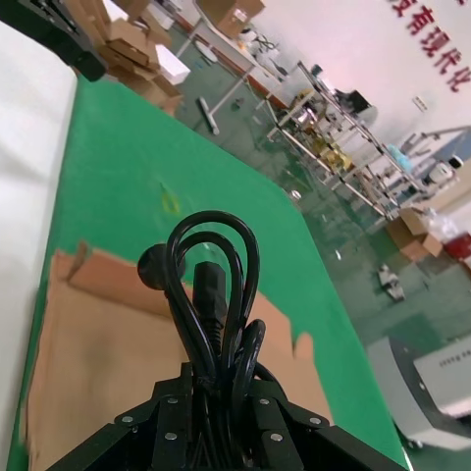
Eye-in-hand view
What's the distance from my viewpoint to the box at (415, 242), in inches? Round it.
Its depth is about 190 in.
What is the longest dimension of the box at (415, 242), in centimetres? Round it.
My estimate is 60 cm.
